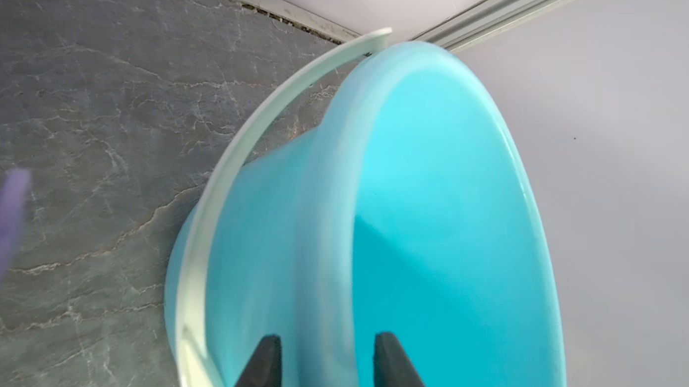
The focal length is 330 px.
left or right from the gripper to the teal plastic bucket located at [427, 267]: Right
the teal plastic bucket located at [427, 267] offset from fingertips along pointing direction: 9 centimeters
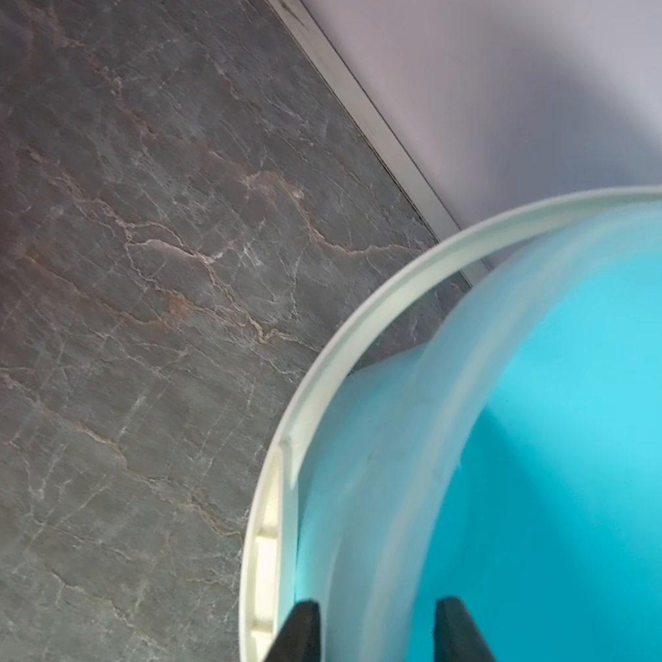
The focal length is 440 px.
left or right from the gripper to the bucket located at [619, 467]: Right
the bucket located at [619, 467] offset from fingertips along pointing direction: 8 centimeters
